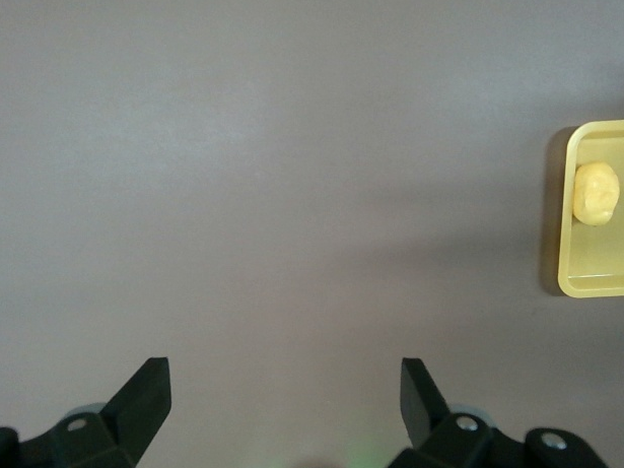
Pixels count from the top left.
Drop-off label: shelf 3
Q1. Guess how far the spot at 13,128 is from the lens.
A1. 58.9 cm.

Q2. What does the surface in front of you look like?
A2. It is a plain, smooth grey surface with a slight sheen.

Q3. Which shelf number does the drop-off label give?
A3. Shelf 3

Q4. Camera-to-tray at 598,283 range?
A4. 61.4 cm.

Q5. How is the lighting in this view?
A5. Soft and rather dim, with faint reflections

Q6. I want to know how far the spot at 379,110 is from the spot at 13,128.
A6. 55.2 cm.

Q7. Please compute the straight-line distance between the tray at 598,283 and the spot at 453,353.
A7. 25.0 cm.

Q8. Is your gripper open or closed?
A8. The gripper is open, with its two black fingers set apart.

